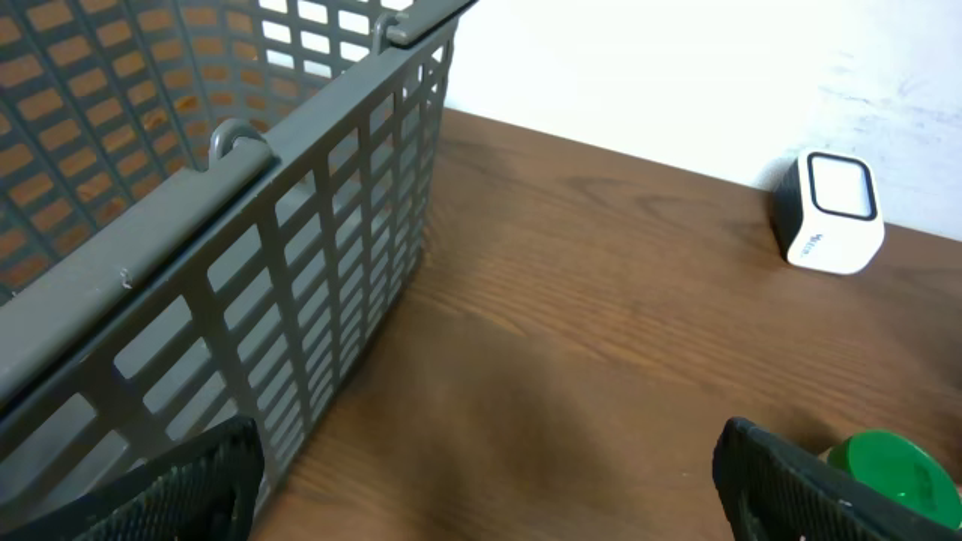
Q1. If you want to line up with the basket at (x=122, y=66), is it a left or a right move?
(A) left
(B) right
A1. (A) left

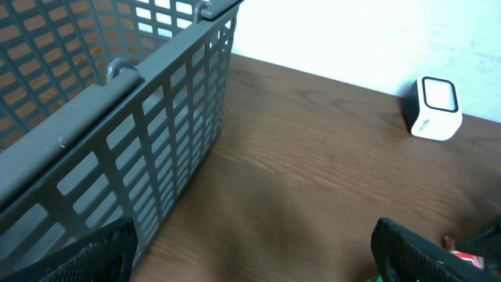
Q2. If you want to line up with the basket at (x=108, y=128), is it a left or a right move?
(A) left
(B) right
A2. (A) left

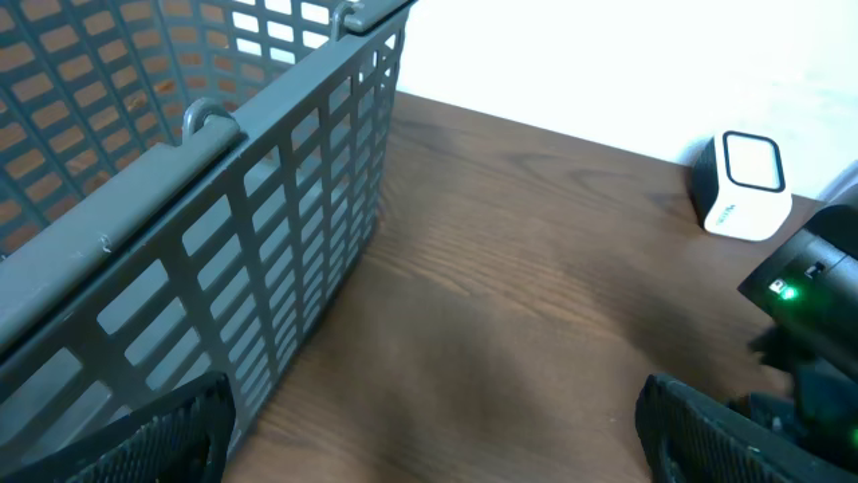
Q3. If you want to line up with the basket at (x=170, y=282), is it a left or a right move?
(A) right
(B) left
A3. (B) left

